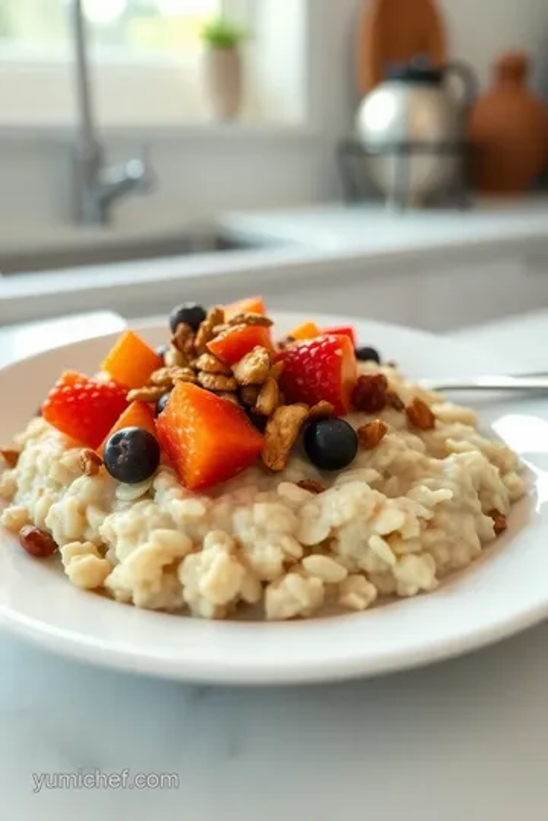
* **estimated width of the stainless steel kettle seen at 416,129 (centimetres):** 21
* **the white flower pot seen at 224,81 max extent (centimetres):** 11
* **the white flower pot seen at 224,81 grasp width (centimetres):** 6
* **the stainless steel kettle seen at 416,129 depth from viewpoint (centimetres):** 202
